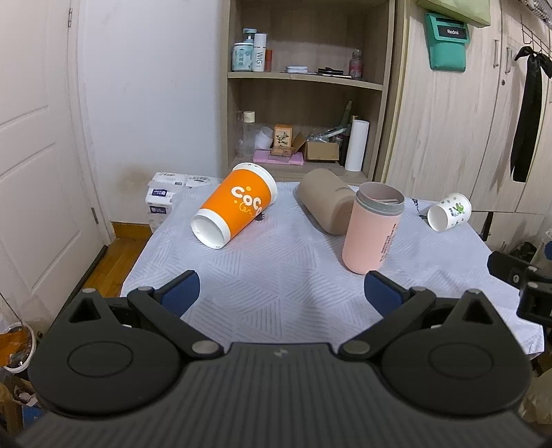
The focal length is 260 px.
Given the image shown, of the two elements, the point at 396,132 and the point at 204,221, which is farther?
the point at 396,132

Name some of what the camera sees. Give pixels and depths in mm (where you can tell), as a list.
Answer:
- white tablecloth [283, 275]: 322 mm
- white door [31, 155]
- tan cup [326, 201]: 378 mm
- pink cup [374, 228]: 283 mm

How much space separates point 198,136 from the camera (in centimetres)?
111.0

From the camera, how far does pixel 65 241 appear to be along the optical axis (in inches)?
38.03

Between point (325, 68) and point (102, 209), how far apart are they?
1.384m

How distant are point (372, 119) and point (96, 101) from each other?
127.7cm

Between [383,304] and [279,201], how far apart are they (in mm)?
364

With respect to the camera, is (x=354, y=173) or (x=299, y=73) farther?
(x=354, y=173)

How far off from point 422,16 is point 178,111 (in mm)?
1036

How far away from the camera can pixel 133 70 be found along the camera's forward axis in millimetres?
921

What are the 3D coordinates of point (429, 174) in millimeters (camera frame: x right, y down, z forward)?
(486, -125, 731)

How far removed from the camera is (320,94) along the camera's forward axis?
930 millimetres

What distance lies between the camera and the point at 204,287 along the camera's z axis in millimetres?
294

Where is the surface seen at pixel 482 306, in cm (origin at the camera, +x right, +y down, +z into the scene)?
(7.4, 3.4, 6.7)

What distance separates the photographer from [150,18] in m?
0.792

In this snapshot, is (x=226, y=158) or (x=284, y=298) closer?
(x=284, y=298)

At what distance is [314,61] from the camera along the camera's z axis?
86.2cm

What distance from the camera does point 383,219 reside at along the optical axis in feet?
0.899
